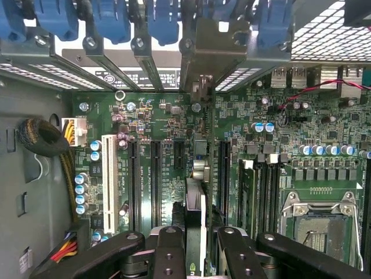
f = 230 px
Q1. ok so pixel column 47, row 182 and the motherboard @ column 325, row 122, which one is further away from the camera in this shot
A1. motherboard @ column 325, row 122

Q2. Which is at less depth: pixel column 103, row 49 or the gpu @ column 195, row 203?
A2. pixel column 103, row 49

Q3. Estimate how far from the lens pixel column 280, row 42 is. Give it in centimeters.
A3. 9.2

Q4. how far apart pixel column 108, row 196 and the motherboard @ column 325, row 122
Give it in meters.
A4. 0.207

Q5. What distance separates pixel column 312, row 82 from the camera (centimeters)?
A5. 19.0

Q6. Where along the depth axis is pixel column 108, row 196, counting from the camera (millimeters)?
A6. 199

